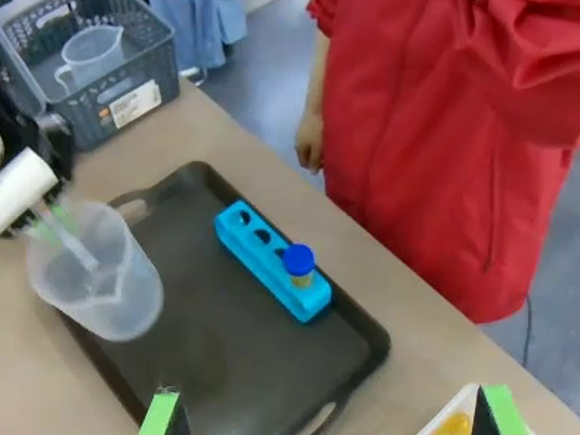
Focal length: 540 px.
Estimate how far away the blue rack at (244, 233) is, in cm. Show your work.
True span: about 17.4 cm
Edges: (223, 211), (322, 310)
Span in the image = sqrt((322 - 223)^2 + (310 - 211)^2) = 140 px
Depth = focal length * true span / span in the image = 540 * 17.4 / 140 = 67.1 cm
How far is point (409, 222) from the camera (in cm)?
69.3
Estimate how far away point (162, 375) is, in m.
0.612
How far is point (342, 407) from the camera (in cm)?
56.9
